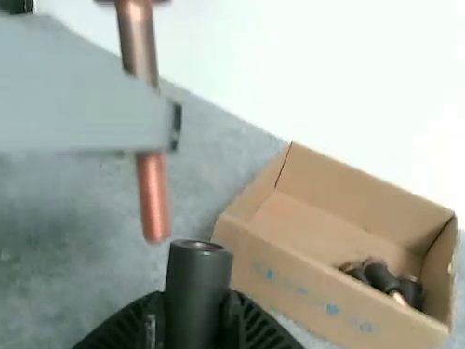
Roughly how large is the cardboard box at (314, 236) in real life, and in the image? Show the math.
Actual size ≈ 15.2 cm
Opposite edges: (238, 196), (453, 308)
Size in the image = √((453 − 238)² + (308 − 196)²) = 242 px
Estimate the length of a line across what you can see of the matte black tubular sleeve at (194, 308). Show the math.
Actual size ≈ 1.6 cm
Opposite edges: (162, 303), (220, 312)
Size in the image = √((220 − 162)² + (312 − 303)²) = 59 px
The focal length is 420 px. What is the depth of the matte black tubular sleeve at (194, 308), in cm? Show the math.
Distance = focal length × actual size / size in the image = 420 × 1.6 / 59 = 11.4 cm
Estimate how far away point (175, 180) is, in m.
0.385
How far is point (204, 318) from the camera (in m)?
0.111
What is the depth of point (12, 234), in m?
0.290
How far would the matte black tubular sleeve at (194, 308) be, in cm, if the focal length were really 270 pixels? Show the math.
Distance = focal length × actual size / size in the image = 270 × 1.6 / 59 = 7.3 cm
